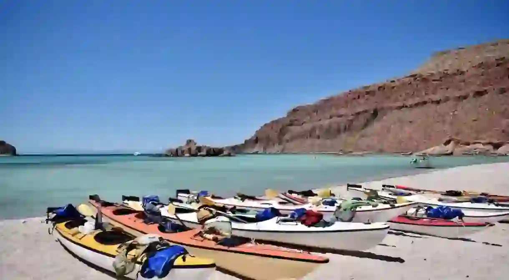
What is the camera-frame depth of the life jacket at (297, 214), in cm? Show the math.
Edges: (292, 218), (304, 208)
Real size across the line of sight ≈ 31.5 cm
Size in the image = √((304 − 292)² + (218 − 208)²) = 16 px
Focal length ≈ 380 px
Distance from the camera = focal length × real size / size in the image = 380 × 31.5 / 16 = 748.1 cm
